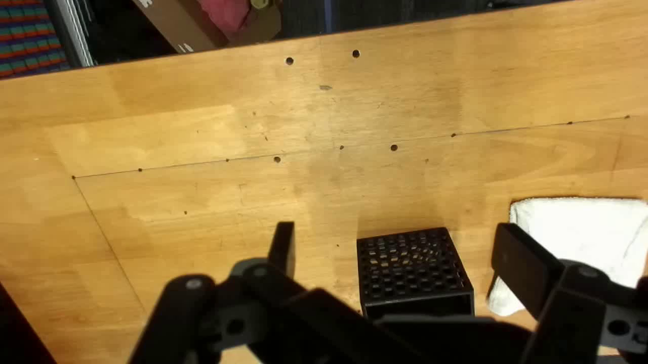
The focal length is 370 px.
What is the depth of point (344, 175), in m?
0.526
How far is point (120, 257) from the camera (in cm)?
61.8
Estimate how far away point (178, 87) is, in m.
0.480
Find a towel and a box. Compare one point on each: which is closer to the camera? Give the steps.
Towel: pixel (582, 237), depth ≈ 54.6 cm
Box: pixel (412, 266), depth ≈ 49.6 cm
Compare the depths: 49.6 < 54.6
Closer to the camera: box
